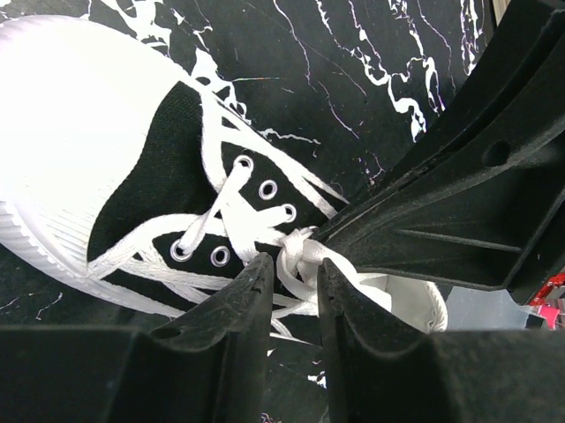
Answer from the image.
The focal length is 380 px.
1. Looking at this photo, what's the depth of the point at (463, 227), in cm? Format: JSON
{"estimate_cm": 14.5}
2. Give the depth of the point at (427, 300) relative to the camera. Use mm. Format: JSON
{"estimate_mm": 219}
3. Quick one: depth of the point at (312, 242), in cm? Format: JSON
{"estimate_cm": 15.7}
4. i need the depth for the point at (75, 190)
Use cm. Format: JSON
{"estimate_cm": 12.4}
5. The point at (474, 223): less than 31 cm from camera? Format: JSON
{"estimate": true}
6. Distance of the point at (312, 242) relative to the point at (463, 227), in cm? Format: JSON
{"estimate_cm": 6.0}
